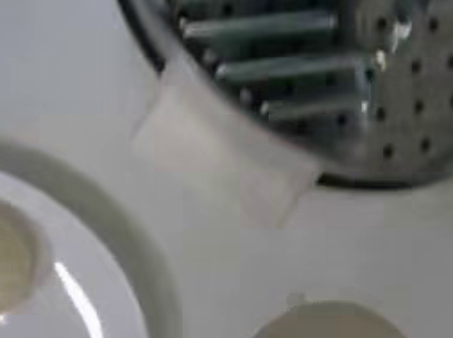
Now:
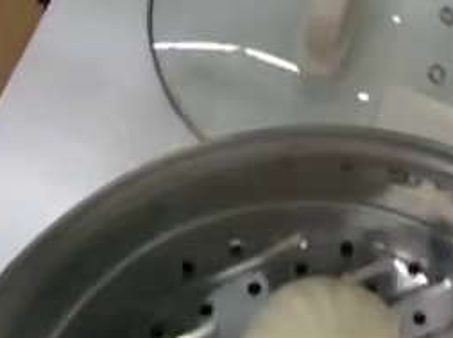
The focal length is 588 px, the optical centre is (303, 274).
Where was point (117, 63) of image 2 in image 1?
out of view
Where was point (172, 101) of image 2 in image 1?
out of view
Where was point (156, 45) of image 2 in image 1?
out of view
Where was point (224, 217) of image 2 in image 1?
out of view
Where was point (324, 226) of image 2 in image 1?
out of view
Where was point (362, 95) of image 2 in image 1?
out of view
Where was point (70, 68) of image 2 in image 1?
out of view
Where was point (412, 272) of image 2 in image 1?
out of view
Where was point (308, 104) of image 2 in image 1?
out of view
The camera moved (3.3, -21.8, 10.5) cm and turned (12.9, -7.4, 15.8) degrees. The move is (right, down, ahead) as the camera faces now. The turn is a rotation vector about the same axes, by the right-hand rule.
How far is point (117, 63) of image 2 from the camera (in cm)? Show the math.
Same point in image 1: out of view, so can't triangulate
Depth ≈ 46.2 cm
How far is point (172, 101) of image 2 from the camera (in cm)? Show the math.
Same point in image 1: out of view, so can't triangulate
Depth ≈ 45.7 cm
